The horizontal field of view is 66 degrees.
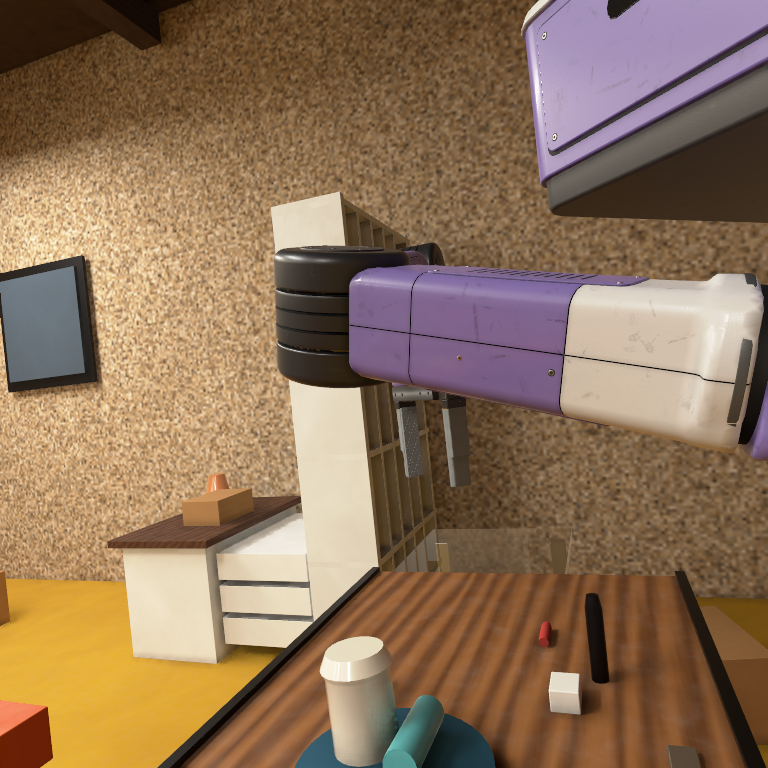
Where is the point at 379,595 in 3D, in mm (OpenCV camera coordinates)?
(-11, 522, 1448)

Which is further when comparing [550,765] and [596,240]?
[596,240]

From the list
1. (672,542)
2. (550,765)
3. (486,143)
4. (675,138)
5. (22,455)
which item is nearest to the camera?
(675,138)

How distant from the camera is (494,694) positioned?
0.954 metres

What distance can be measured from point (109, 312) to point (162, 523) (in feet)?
6.386

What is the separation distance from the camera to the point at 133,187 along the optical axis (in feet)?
14.664

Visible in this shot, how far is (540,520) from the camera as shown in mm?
3536

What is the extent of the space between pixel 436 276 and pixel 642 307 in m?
0.122

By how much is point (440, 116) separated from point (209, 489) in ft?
9.105

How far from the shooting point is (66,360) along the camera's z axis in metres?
4.650

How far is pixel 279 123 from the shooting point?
4.026m

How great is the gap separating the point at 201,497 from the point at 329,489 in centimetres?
112.4

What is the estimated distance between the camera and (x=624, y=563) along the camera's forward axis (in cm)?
338.4

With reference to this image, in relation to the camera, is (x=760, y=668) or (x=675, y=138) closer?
(x=675, y=138)

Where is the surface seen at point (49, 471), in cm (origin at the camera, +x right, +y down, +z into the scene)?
(-278.6, 72.9, 488.2)

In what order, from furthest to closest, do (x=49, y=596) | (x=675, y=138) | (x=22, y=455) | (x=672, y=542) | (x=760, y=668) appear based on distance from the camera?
(x=22, y=455) → (x=49, y=596) → (x=672, y=542) → (x=760, y=668) → (x=675, y=138)

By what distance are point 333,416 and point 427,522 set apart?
1.230 m

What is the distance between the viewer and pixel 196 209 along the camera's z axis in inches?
168.65

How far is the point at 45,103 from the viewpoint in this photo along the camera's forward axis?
15.536ft

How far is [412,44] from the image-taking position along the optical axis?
368.6 cm

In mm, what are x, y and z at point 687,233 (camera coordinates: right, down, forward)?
(1660, -823, 3206)

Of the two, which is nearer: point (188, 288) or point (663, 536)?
point (663, 536)

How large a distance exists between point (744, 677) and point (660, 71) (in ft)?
7.619
